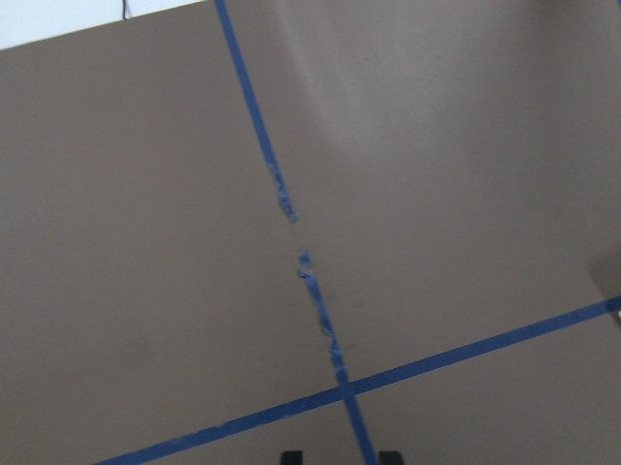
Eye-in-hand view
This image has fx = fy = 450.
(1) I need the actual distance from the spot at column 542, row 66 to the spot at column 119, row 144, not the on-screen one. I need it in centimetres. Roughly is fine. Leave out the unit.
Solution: 41
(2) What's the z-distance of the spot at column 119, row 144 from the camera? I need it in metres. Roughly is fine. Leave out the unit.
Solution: 0.41
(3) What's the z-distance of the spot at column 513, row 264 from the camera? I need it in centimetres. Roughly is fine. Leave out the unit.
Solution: 38
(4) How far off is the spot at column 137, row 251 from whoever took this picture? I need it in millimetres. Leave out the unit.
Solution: 383
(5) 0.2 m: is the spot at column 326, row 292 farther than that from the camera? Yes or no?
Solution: Yes.
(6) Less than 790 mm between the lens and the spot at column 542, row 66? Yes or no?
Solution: Yes.
